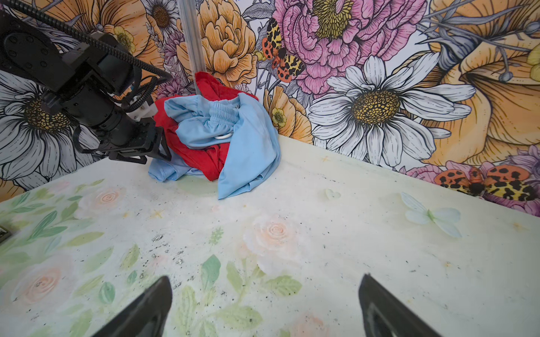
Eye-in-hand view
- Does a forward translation of 200 millimetres carry the gripper's fingertips past the point level with the red garment at [207, 159]? Return a boolean.
= False
- Left or right: which lateral move takes the gripper away from the cloth at [205, 118]?
= right
- Which side should the red garment at [207, 159] be moved toward, right or left in this photo, to come in line with the gripper?
= right
